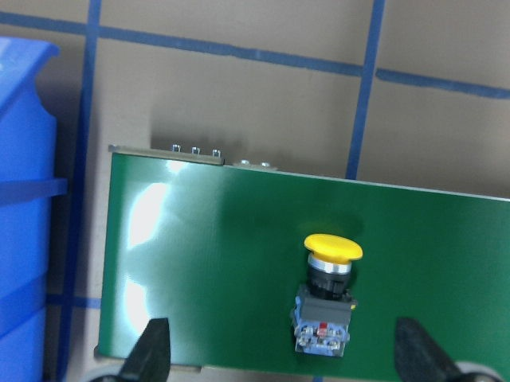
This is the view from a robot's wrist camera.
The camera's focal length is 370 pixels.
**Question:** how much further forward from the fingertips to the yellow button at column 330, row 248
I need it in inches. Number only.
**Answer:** 3.9

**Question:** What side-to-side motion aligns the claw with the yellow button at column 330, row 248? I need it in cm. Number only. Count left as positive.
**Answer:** -3.8

